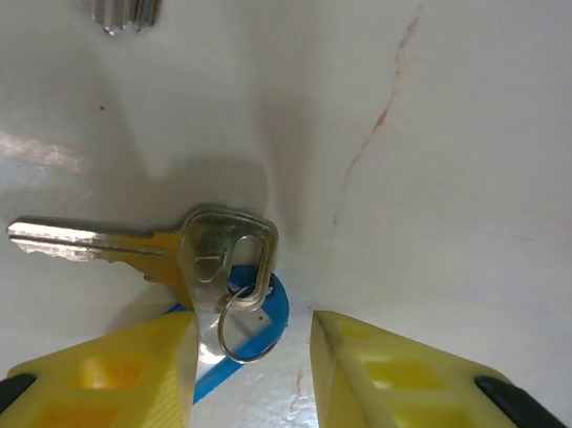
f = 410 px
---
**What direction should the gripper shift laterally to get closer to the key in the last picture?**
Left.

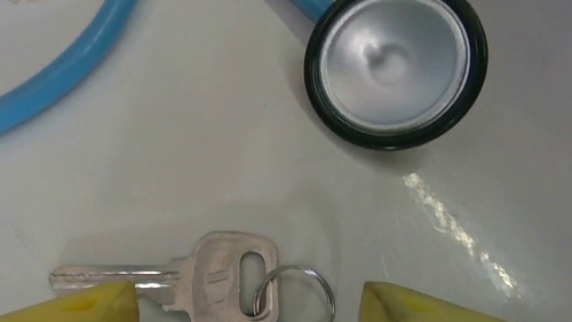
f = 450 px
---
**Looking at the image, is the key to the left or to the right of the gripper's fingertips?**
Left.

